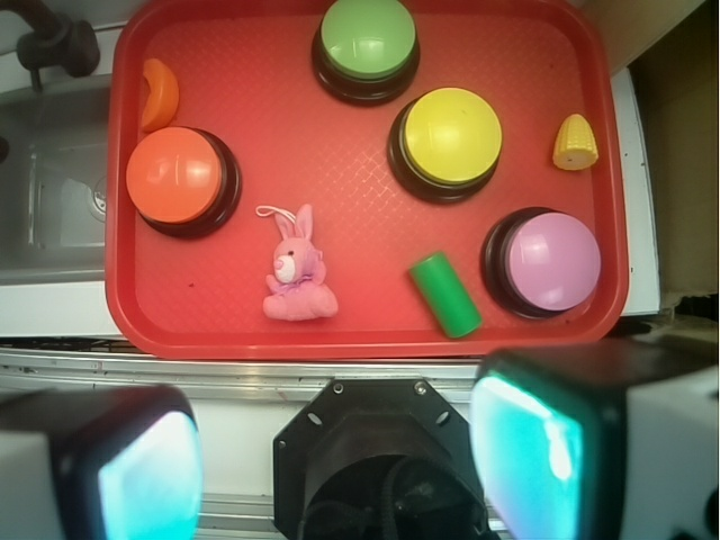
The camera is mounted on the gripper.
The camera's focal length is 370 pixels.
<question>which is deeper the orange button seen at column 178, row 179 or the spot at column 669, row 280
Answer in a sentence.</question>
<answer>Seen from the camera, of the orange button seen at column 178, row 179 and the spot at column 669, row 280 the further one is the spot at column 669, row 280.</answer>
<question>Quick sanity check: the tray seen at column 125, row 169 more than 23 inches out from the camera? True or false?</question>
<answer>False</answer>
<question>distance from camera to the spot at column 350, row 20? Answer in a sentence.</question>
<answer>Looking through the camera, the spot at column 350, row 20 is about 27.2 centimetres away.</answer>
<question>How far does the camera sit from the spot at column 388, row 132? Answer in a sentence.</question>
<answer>From the viewpoint of this photo, the spot at column 388, row 132 is 30.2 centimetres away.</answer>
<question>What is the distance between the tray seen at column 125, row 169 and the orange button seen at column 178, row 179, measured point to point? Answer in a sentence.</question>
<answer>The distance separating the tray seen at column 125, row 169 and the orange button seen at column 178, row 179 is roughly 6.1 centimetres.</answer>
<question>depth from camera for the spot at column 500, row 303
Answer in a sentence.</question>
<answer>The estimated depth of the spot at column 500, row 303 from the camera is 29.1 centimetres.</answer>
